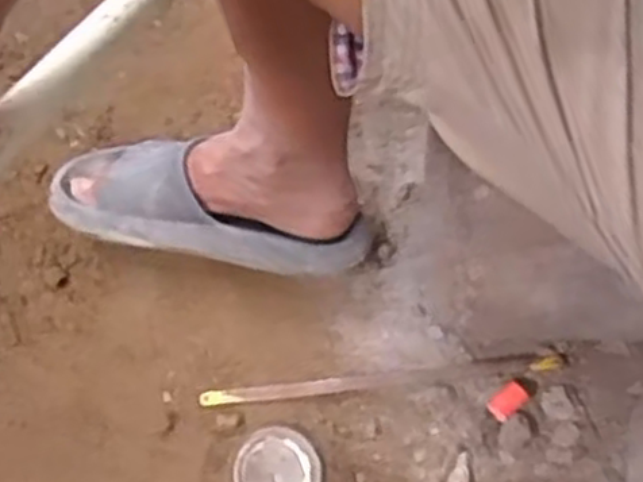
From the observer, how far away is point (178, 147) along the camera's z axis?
2.731 feet

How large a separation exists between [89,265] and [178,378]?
0.453ft

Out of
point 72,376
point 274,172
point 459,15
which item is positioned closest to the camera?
point 459,15

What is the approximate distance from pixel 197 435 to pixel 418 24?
473 mm

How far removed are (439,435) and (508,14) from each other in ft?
1.495

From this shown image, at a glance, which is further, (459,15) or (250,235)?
(250,235)

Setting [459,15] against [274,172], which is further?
[274,172]

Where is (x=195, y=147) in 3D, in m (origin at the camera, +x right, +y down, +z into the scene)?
(-0.105, -0.078, 0.806)

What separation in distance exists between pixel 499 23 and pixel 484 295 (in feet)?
0.912

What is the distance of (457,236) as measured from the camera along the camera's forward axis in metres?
0.672

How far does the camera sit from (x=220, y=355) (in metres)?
0.843

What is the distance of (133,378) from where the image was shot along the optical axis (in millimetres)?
838

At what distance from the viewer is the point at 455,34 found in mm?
451

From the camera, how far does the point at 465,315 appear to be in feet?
2.295

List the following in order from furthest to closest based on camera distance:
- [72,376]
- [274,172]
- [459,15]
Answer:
[72,376] > [274,172] > [459,15]

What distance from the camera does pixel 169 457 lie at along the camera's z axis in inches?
32.12

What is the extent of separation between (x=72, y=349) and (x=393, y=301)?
28.5 centimetres

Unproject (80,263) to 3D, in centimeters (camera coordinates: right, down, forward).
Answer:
(-21.9, 2.1, 88.4)

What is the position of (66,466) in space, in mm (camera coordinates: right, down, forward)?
(-214, 190, 822)

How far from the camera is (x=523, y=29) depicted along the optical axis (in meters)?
0.446

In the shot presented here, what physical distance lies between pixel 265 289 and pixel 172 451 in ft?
0.521

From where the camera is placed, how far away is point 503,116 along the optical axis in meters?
0.493

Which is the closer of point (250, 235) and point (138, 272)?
point (250, 235)
